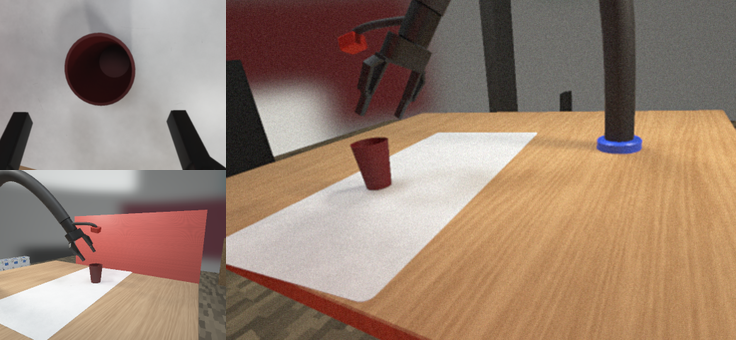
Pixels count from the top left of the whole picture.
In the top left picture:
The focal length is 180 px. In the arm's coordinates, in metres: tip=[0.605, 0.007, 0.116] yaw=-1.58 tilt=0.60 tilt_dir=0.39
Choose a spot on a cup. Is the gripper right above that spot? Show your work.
Cup: pixel (100, 69)
Where the gripper would land if lowered straight down: (114, 94)
Error right in the picture: about -0.033 m
Error up in the picture: about 0.018 m
Picture right, in the arm's axes = (cos(yaw), sin(yaw)) = (cos(-1.58), sin(-1.58)) = (-0.009, -1.000)
Picture up, in the arm's axes = (-sin(yaw), cos(yaw)) = (1.000, -0.009)
Move = error right * picture right + error up * picture up = -0.033 * (-0.009, -1.000) + 0.018 * (1.000, -0.009) = (0.018, 0.033) m
New position = tip + move = (0.605, 0.007) + (0.018, 0.033) = (0.623, 0.040) m
Length of the move = sqrt(0.018^2 + 0.033^2) = 0.038 m
Lined up (within 0.02 m)? 0.038 >= 0.02, so no
